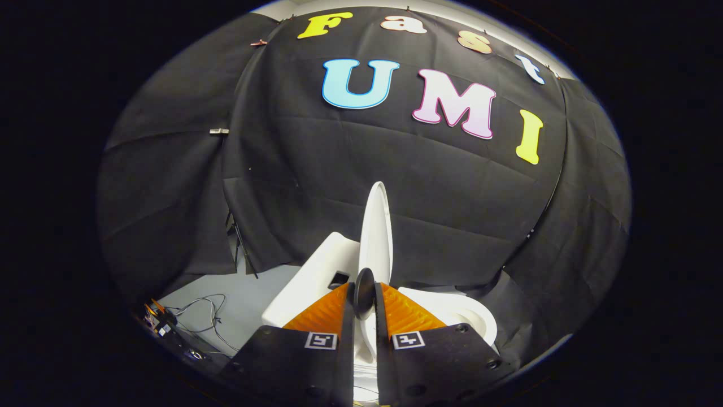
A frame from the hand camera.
<question>distance camera the white tank seen at [313, 280]</question>
<answer>38.3 cm</answer>
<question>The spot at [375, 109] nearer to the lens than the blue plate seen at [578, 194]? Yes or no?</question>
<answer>No blue plate in view, so I can't say.</answer>
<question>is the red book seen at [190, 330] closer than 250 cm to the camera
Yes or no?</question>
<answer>The camera can't see the red book from here.</answer>
<question>Locate the grey floor and estimate the distance from the camera (centimetres).</question>
<answer>[248, 291], 104.0 cm</answer>
<question>which one is more distant the spot at [500, 165] or the spot at [437, 260]</question>
<answer>the spot at [437, 260]</answer>
